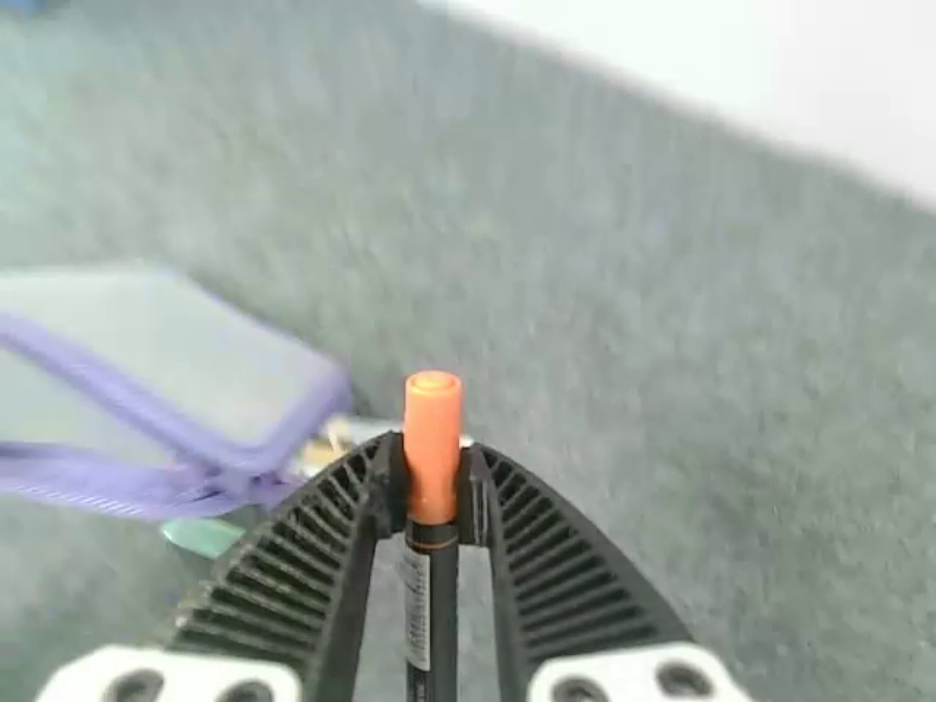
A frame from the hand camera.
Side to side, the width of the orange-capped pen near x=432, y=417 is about 0.011 metres.
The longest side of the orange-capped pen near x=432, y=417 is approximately 0.030 metres.
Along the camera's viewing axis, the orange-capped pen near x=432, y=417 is 0.124 metres out.
